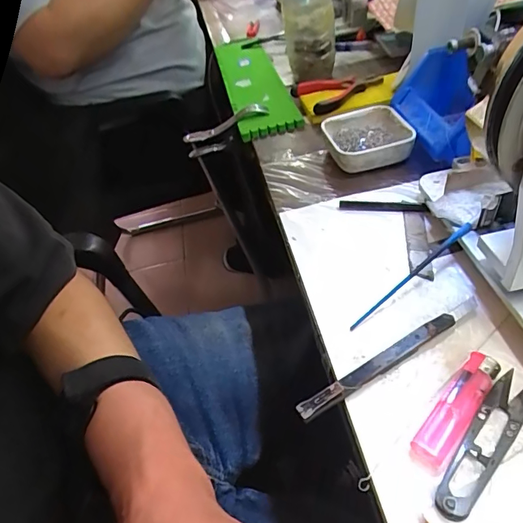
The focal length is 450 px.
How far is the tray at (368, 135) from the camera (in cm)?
49.1
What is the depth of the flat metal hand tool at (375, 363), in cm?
29.8
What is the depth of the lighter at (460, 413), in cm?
26.8
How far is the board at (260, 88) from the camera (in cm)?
72.0
